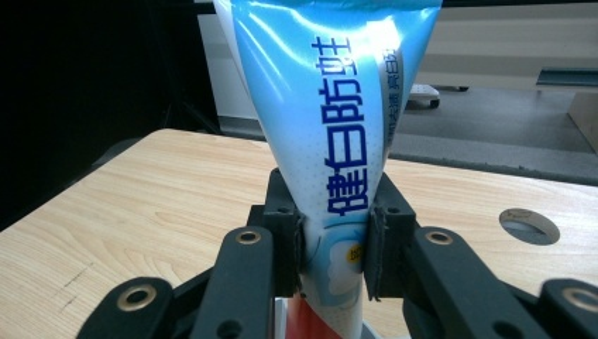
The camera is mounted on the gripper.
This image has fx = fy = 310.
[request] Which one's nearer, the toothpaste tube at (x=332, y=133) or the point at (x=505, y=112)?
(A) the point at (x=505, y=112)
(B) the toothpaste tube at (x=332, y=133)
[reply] B
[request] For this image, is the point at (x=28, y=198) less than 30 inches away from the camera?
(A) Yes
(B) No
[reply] B
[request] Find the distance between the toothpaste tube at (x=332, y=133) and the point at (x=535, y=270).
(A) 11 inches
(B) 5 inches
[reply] A
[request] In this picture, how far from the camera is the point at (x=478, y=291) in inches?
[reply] 2 inches
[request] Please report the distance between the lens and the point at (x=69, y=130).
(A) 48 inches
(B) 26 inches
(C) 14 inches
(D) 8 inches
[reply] A
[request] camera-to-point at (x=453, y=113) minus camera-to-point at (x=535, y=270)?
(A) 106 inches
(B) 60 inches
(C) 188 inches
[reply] B
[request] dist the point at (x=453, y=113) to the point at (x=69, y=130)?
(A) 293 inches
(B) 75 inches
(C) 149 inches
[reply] B
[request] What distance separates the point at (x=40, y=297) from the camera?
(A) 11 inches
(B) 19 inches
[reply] A
